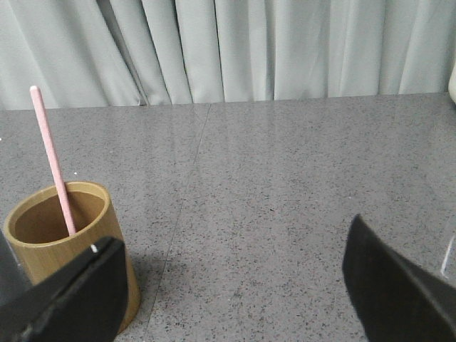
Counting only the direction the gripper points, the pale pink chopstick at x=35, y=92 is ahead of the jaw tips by 20 cm.
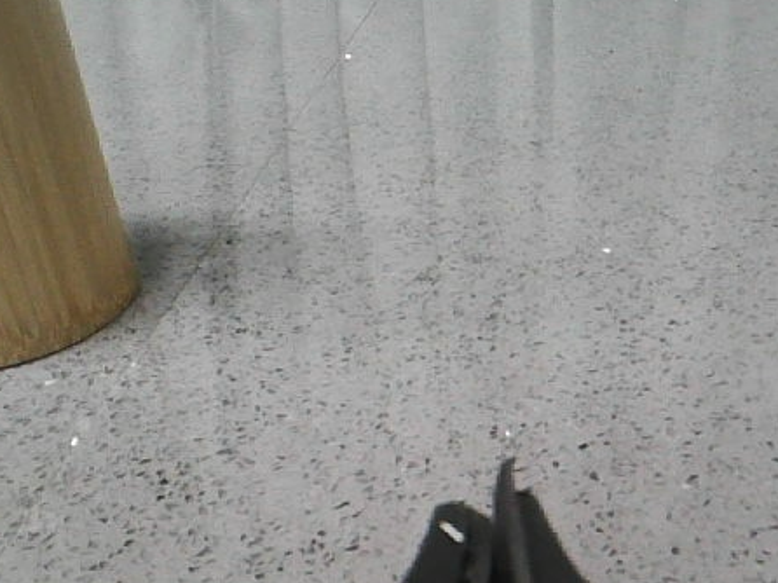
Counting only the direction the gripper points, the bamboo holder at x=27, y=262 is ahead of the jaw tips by 14 cm.
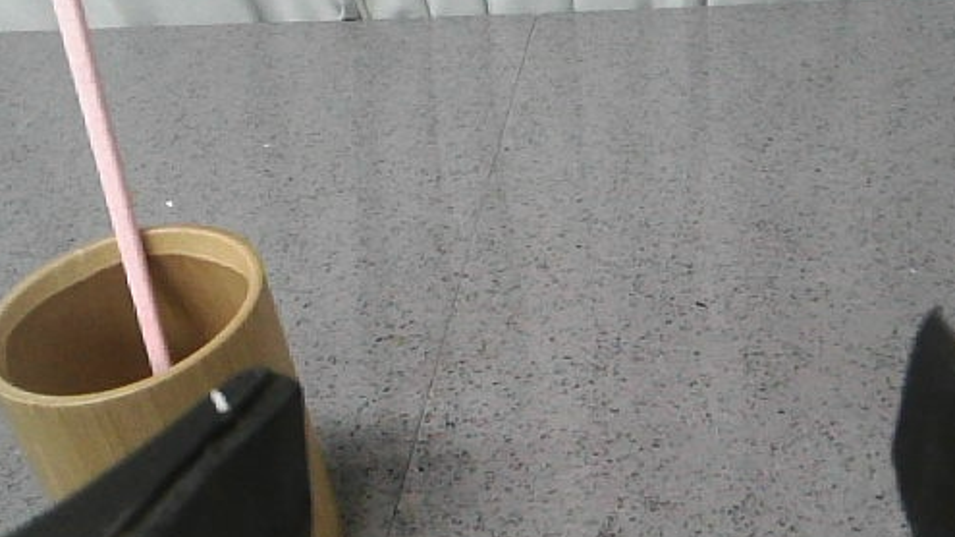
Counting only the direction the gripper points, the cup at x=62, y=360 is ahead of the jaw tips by 17 cm.
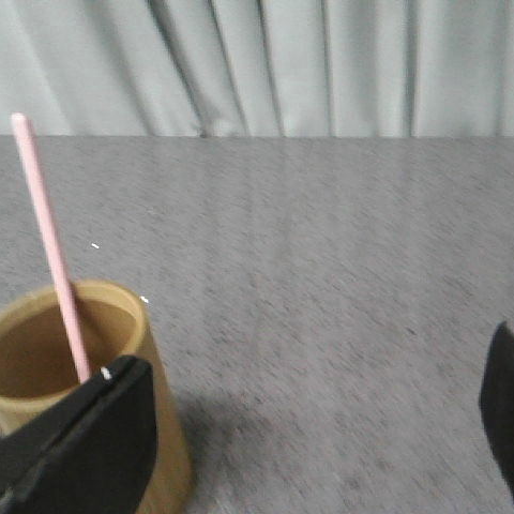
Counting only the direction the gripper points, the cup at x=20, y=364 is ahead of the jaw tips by 14 cm.
